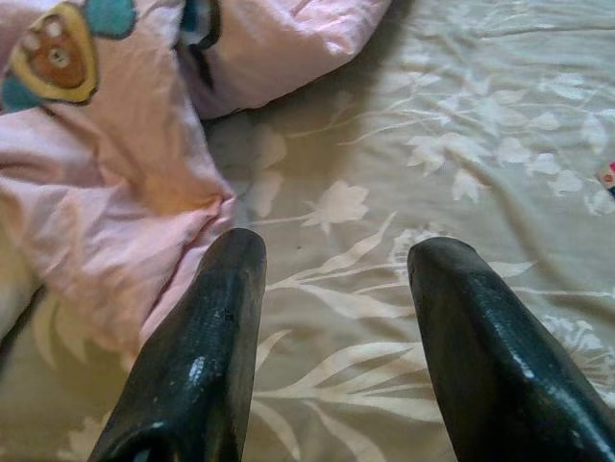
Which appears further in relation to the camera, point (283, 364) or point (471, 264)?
point (283, 364)

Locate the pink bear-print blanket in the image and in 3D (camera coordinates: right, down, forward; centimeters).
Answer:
(115, 192), at (-13.0, -2.6, 25.7)

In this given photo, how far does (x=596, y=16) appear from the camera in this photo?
0.364 metres

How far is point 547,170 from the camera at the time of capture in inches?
12.24

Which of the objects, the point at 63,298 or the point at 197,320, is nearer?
the point at 197,320

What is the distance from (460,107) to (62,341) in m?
0.364

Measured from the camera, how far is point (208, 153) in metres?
0.265

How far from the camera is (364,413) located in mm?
263

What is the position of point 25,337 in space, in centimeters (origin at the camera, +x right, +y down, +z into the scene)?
(-20.3, 7.5, 27.4)

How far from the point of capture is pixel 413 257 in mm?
103

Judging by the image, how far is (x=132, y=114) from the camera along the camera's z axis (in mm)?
248

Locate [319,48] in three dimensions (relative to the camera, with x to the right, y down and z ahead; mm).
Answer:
(7, -132, 277)

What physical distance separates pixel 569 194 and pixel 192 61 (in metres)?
0.304

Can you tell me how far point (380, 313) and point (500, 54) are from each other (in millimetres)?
266

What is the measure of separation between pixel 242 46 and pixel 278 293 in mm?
176

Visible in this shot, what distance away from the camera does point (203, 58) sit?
0.271 m

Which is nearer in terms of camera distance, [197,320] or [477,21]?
[197,320]

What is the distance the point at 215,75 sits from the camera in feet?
0.921
